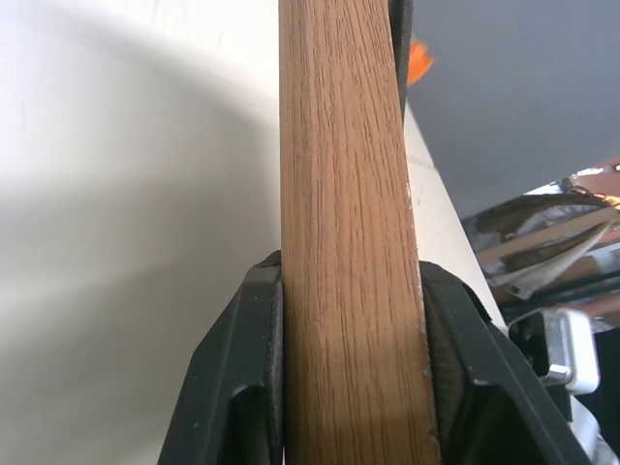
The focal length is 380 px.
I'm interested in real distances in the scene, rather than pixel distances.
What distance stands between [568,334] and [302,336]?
0.206 metres

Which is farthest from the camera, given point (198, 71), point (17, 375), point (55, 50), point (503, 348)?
point (198, 71)

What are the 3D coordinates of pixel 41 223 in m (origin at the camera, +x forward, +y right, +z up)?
(0.127, -0.090, 0.003)

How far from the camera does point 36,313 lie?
116 mm

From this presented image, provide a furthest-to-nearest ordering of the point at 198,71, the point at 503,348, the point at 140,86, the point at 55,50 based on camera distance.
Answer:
the point at 198,71, the point at 140,86, the point at 55,50, the point at 503,348

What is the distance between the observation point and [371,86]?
0.293 feet

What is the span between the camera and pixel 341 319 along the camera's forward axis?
69mm

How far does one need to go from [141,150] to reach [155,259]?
0.053 metres

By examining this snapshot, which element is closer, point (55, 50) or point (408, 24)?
point (408, 24)

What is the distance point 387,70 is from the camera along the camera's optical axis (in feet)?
0.300

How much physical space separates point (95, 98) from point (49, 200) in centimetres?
5.7

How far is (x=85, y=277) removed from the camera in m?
0.131

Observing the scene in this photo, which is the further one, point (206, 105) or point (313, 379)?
point (206, 105)

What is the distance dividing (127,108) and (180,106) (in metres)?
0.035

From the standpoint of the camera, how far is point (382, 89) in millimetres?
89

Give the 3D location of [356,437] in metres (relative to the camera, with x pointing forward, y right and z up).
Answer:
(0.063, 0.008, -0.034)

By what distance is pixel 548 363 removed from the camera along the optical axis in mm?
208

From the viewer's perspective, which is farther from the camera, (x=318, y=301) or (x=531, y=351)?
(x=531, y=351)

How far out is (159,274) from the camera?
153 millimetres

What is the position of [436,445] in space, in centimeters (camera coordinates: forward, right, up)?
(6.4, 2.1, -3.6)

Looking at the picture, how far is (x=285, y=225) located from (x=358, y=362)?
34mm

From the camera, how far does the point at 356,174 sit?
0.081m

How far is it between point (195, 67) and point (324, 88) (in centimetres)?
17.3
